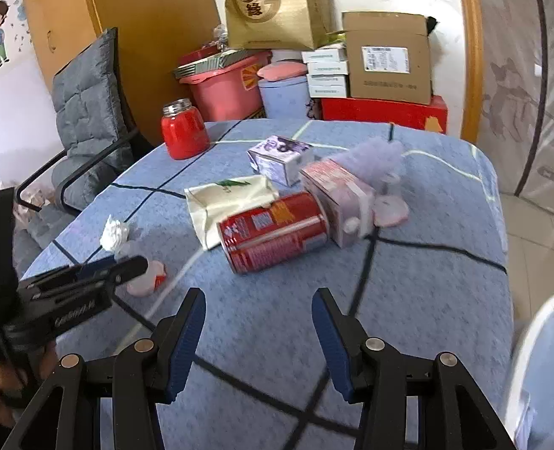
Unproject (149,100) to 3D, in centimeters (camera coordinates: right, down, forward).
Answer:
(-40.8, -41.1, 70.9)

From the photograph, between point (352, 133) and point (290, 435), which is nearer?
point (290, 435)

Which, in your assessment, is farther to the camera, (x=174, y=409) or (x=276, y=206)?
(x=276, y=206)

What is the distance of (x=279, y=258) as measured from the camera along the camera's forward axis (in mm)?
212

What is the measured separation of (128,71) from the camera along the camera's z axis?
60.4 centimetres

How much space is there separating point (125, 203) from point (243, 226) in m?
0.27

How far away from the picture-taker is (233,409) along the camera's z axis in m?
0.14

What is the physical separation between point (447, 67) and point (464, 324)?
845mm

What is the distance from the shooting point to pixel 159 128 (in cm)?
77.4

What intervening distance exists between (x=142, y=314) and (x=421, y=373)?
0.721 ft

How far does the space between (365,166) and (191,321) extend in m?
0.19

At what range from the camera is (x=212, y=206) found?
0.27m

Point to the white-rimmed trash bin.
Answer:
[547, 373]

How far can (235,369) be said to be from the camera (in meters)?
0.16

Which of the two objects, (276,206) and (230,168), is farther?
(230,168)

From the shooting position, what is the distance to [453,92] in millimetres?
636

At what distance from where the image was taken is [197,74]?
28.25 inches

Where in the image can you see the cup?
(144, 280)

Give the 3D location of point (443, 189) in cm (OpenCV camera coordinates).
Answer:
(19.6, -4.3, 25.9)
